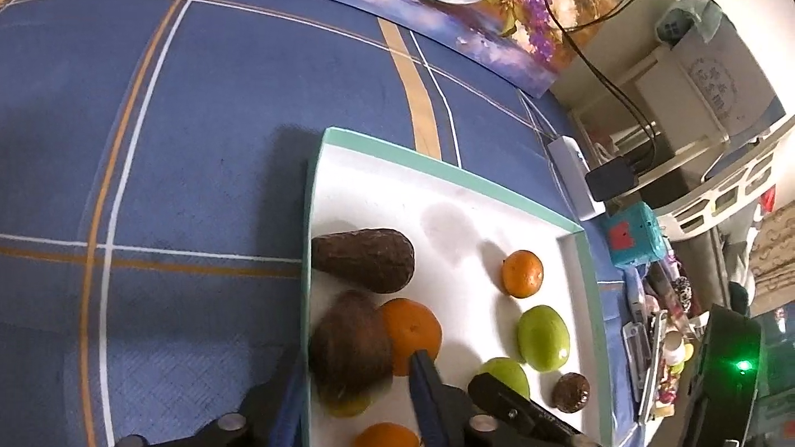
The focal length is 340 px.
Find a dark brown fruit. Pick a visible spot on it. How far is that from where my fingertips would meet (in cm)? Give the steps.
Where the fingertips would meet: pixel (351, 355), depth ≈ 13.1 cm
Dark brown fruit: pixel (351, 361), depth ≈ 12.8 cm
Forward = object depth - fingertip depth = 12.8 - 13.1 = -0.3 cm
Right of the fingertips ≈ 0.0 cm
Down from the fingertips ≈ 0.1 cm
Total distance = √(forward² + right² + down²) = √((-0.3)² + 0.0² + 0.1²) = 0.3 cm
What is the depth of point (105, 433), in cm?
10.6
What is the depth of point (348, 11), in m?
0.28
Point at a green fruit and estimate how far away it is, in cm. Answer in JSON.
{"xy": [544, 341], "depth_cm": 20.5}
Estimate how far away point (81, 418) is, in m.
0.10
